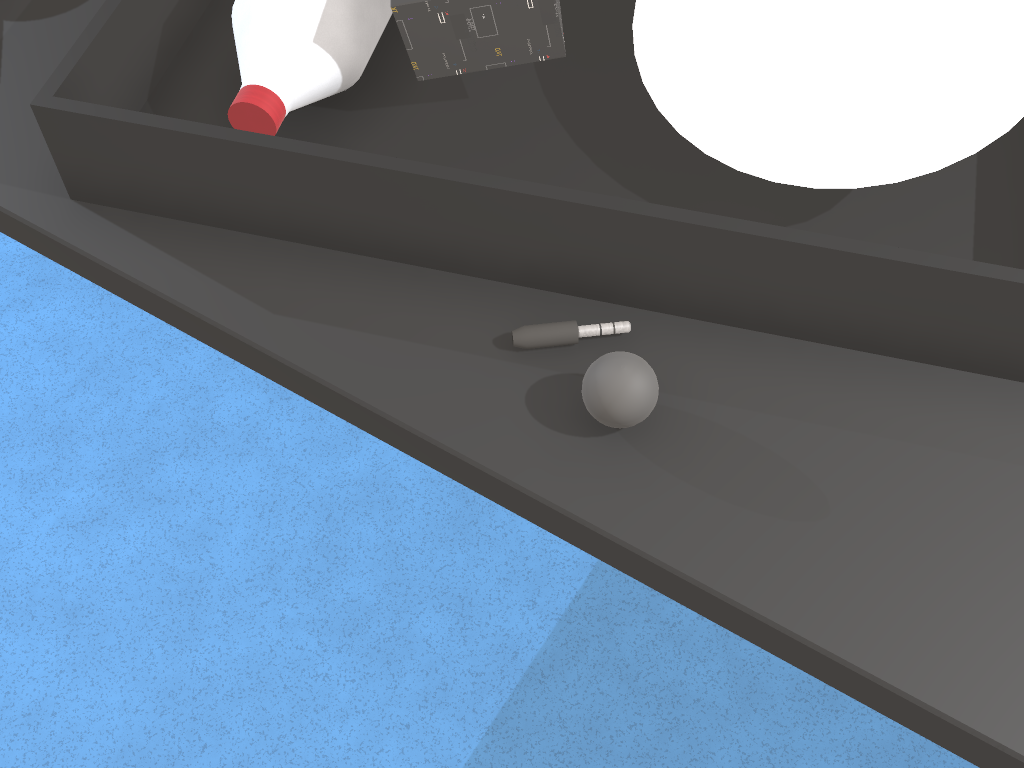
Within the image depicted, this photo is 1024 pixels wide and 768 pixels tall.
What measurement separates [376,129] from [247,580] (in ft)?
2.218

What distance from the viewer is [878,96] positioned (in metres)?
0.682

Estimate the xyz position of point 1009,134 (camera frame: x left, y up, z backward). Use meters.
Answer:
(-0.314, 0.158, -0.754)

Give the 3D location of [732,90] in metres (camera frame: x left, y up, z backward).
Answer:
(-0.130, 0.173, -0.702)

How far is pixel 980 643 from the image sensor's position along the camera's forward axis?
558 mm

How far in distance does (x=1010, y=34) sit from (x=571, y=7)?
0.296m

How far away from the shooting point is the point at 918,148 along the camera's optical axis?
2.145 ft

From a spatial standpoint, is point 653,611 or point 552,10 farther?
point 653,611

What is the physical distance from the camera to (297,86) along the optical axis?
2.332ft

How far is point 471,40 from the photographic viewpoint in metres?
0.695

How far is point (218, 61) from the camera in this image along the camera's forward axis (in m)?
0.800

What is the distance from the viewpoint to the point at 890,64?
688 millimetres

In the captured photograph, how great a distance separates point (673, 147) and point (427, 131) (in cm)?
15.6

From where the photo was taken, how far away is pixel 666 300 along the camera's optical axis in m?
0.665

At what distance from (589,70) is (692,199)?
0.132 metres

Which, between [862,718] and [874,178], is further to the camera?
[862,718]

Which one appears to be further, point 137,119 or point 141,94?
point 141,94
